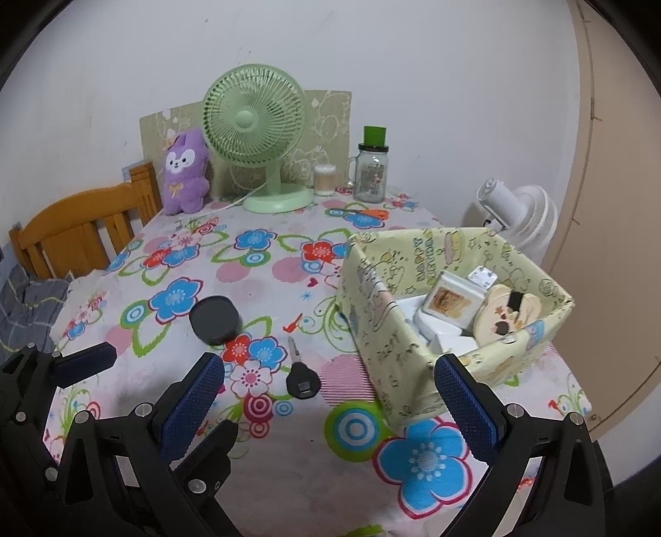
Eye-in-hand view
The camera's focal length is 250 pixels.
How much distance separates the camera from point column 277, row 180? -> 54.9 centimeters
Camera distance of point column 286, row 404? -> 20.0 centimeters
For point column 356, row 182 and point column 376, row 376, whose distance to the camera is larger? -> Point column 356, row 182
